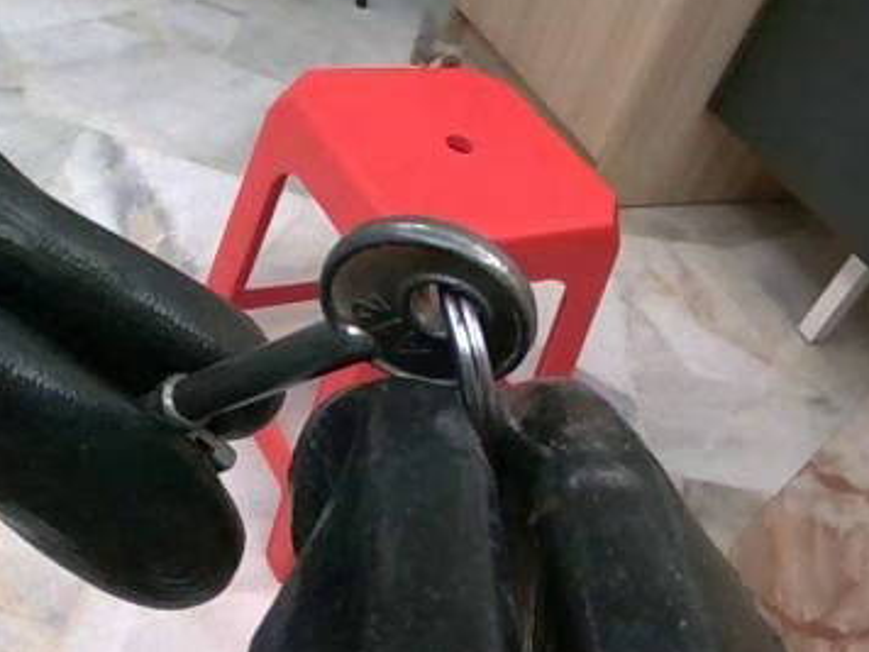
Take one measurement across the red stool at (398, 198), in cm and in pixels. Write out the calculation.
True size ≈ 35.4 cm
Edge pixels: (249, 165), (616, 247)
Apparent size = √((616 − 249)² + (247 − 165)²) = 376 px
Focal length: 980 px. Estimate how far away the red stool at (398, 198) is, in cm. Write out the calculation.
Depth = focal length × true size ÷ apparent size = 980 × 35.4 ÷ 376 = 92.3 cm
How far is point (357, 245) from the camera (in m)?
0.088
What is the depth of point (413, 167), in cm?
83.9
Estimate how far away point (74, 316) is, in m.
0.095
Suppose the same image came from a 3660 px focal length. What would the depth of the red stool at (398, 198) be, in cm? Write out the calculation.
Depth = focal length × true size ÷ apparent size = 3660 × 35.4 ÷ 376 = 344.6 cm
